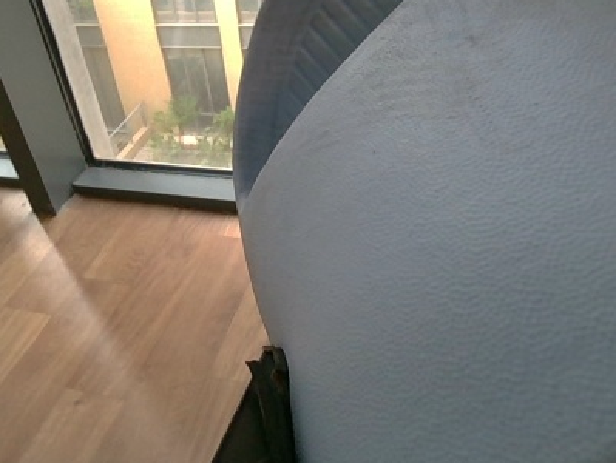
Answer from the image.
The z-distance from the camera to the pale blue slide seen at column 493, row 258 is 0.067 m.
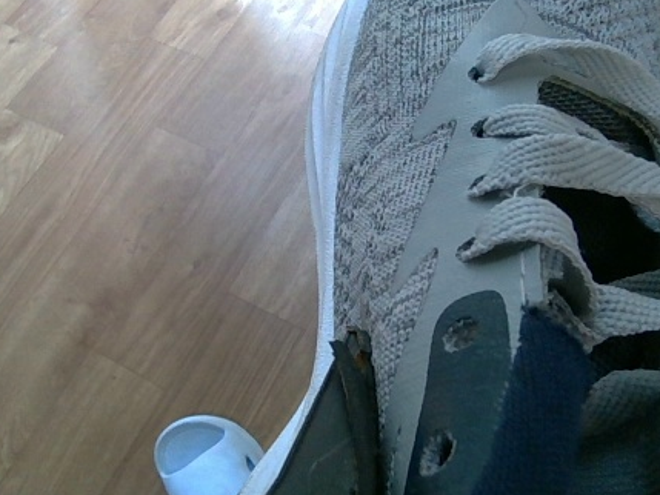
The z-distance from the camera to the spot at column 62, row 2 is 0.880 m.
